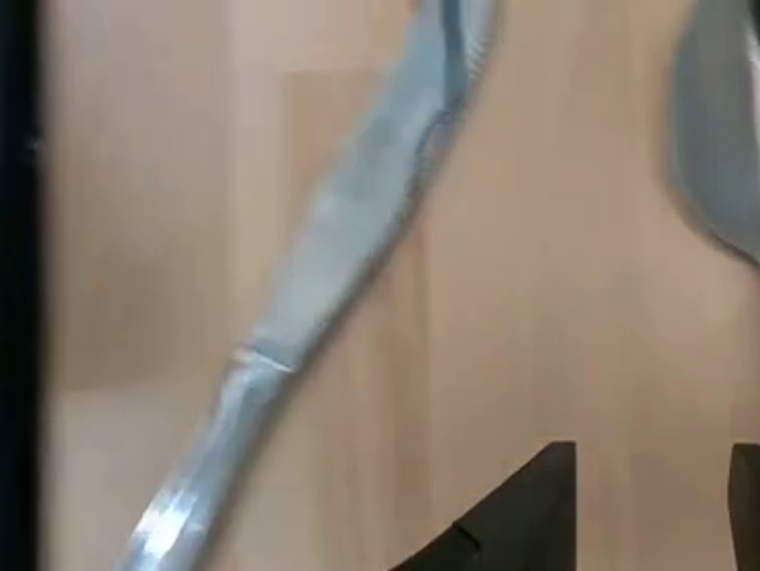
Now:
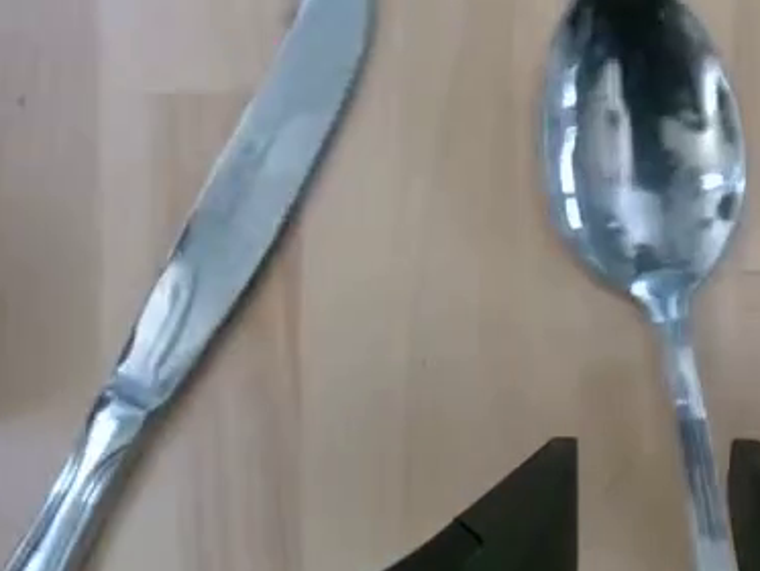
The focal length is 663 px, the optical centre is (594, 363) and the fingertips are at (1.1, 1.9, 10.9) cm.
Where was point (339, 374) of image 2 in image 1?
[463, 339]
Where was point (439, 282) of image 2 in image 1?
[560, 251]
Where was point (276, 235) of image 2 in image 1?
[404, 208]
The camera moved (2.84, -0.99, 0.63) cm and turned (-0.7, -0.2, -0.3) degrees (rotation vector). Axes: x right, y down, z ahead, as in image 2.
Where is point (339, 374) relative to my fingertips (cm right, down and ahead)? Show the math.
Match in image 1: (463, 339)
Lens distortion: small
Without the rotation = (463, 339) rotated by (0.7, 0.2, 0.3) degrees = (465, 330)
Shift in x = 465 - 339 = 126 px
Pixels from centre = 465 - 594 = -129 px
Depth = (focal length · move right - pixels from centre · move ahead) / shift = (663 · 2.84 - (-129) · 0.63) / 126 = (1882.92 - (-81.27)) / 126 = 1964.19 / 126 = 15.6 cm
Right of the camera = (x - centre x) · depth / focal length = (339 - 594) · 15.6 / 663 = -6.0 cm
Down from the camera = (y - centre y) · depth / focal length = (374 - 363) · 15.6 / 663 = 0.3 cm
From the fingertips = (right, down, depth) - fingertips = (-6.0, 0.3, 15.6) - (1.1, 1.9, 10.9) = (-7.1, -1.6, 4.7) cm
Between the fingers? no
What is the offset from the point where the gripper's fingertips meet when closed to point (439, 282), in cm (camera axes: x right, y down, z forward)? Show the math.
Match in image 1: (560, 251)
Lens distortion: small
Without the rotation = (560, 251) rotated by (0.7, 0.2, 0.3) degrees = (563, 243)
Shift in x = 563 - 439 = 124 px
Pixels from centre = 563 - 594 = -31 px
Depth = (focal length · move right - pixels from centre · move ahead) / shift = (663 · 2.84 - (-31) · 0.63) / 124 = (1882.92 - (-19.53)) / 124 = 1902.45 / 124 = 15.3 cm
Right of the camera = (x - centre x) · depth / focal length = (439 - 594) · 15.3 / 663 = -3.6 cm
Down from the camera = (y - centre y) · depth / focal length = (282 - 363) · 15.3 / 663 = -1.9 cm
From the fingertips = (right, down, depth) - fingertips = (-3.6, -1.9, 15.3) - (1.1, 1.9, 10.9) = (-4.7, -3.8, 4.4) cm
Between the fingers? no
